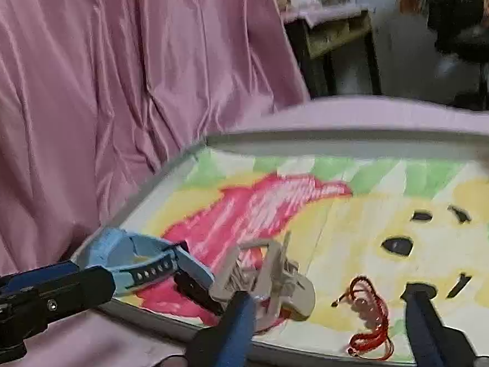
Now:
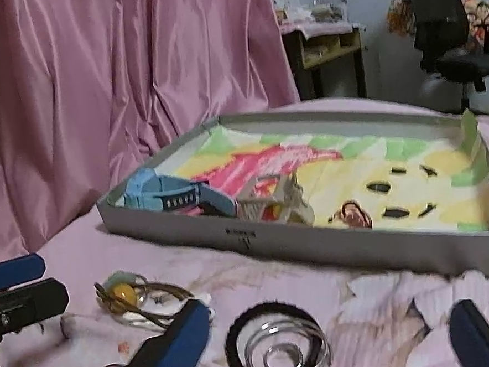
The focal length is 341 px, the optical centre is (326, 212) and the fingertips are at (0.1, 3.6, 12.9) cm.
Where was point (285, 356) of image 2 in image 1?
out of view
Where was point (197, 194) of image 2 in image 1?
[174, 259]
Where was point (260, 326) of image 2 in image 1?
out of view
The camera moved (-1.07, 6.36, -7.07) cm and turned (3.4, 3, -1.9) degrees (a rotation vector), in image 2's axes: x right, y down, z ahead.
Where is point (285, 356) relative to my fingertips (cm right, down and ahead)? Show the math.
In image 1: out of view, so can't triangulate
Depth ≈ 16.9 cm
Right of the camera ≈ -2.2 cm
Down from the camera ≈ 7.7 cm
Offset = (right, down, depth) - fingertips = (-2.2, 7.7, 16.9) - (0.1, 3.6, 12.9) = (-2.3, 4.1, 4.0) cm
Between the fingers? no
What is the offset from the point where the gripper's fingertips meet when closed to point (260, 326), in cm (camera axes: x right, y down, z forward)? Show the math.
In image 1: out of view, so can't triangulate
Depth ≈ 18.4 cm
Right of the camera ≈ -3.8 cm
Down from the camera ≈ 6.5 cm
Offset = (right, down, depth) - fingertips = (-3.8, 6.5, 18.4) - (0.1, 3.6, 12.9) = (-3.9, 2.9, 5.5) cm
Between the fingers? no
